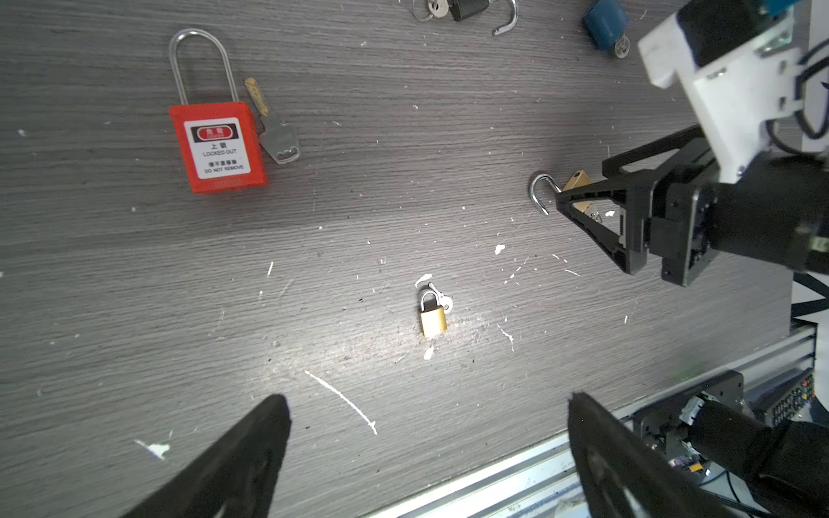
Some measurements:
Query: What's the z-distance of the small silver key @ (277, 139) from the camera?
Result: 19.4 cm
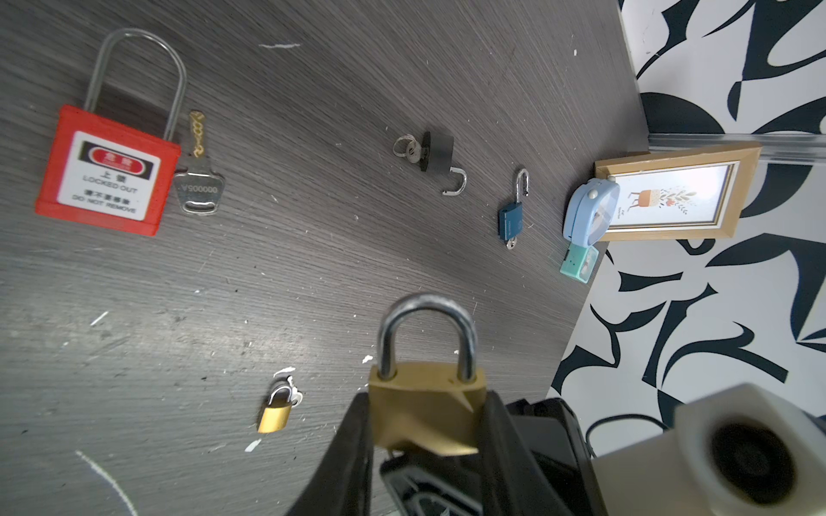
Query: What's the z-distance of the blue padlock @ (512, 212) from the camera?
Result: 34.7 cm
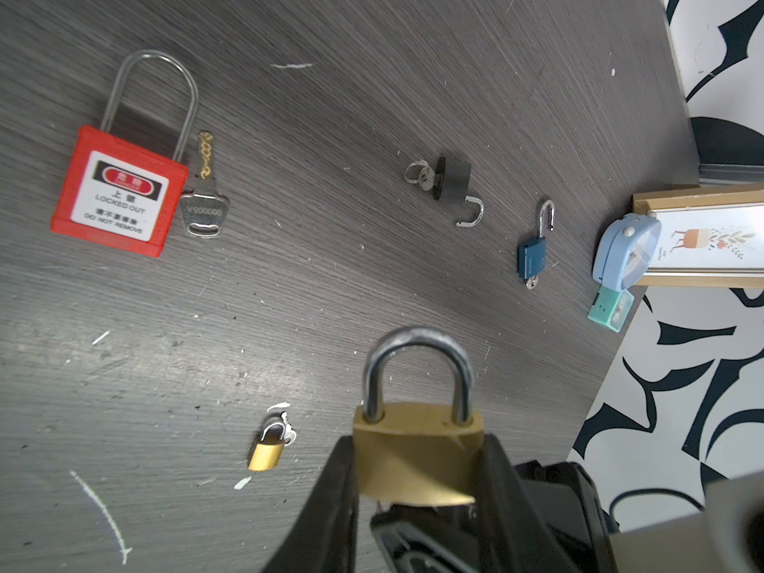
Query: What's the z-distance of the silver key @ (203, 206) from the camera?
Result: 17.8 cm
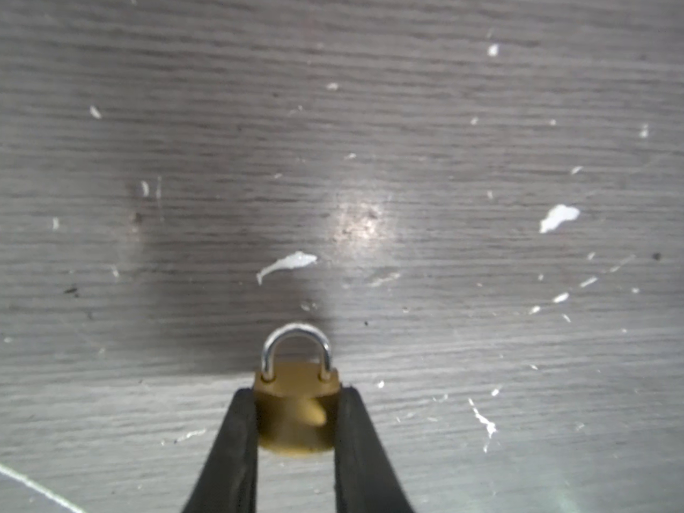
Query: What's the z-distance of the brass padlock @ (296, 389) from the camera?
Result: 8.8 cm
